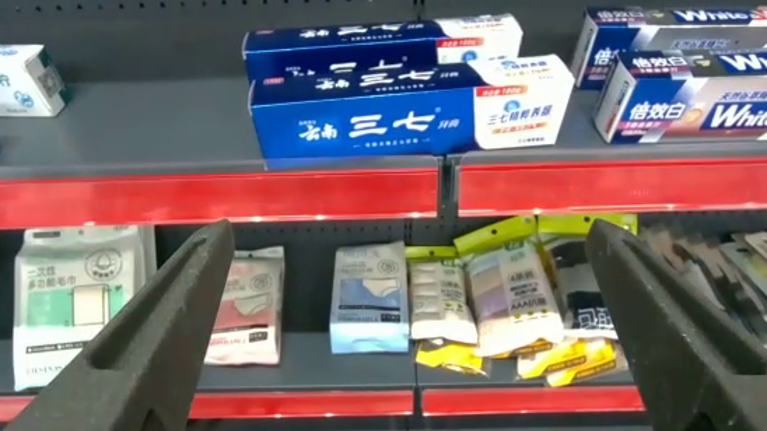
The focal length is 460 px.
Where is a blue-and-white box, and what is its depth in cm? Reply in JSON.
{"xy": [475, 105], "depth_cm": 30.4}
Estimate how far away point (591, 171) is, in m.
0.332
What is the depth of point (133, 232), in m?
0.701
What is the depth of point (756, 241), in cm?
82.5
